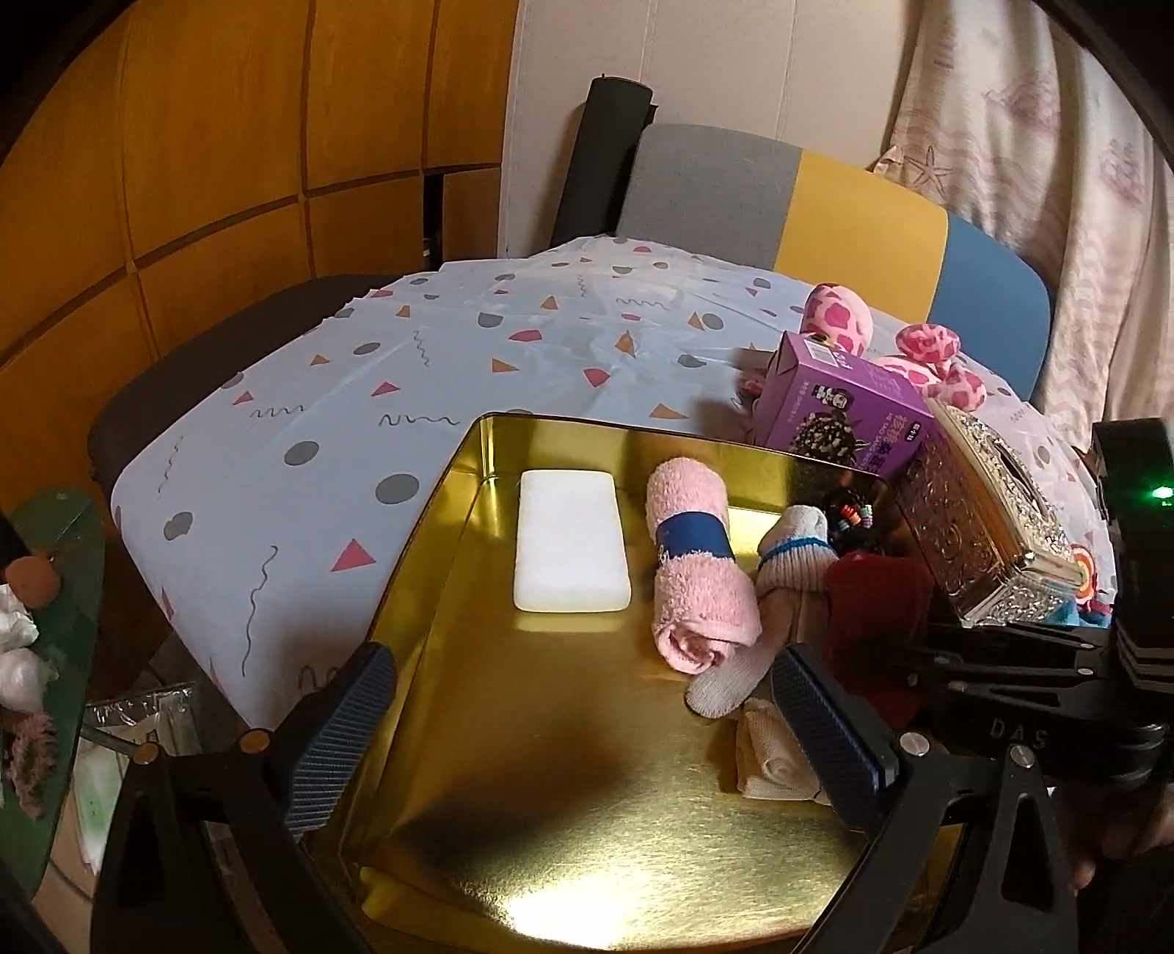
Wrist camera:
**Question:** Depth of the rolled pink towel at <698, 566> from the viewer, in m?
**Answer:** 0.20

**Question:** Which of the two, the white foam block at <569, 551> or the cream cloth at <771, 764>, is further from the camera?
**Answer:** white foam block

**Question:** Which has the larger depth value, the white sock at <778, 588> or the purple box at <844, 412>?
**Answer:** purple box

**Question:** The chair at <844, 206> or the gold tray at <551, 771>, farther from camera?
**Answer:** chair

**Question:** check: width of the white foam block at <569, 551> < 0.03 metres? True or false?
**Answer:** false

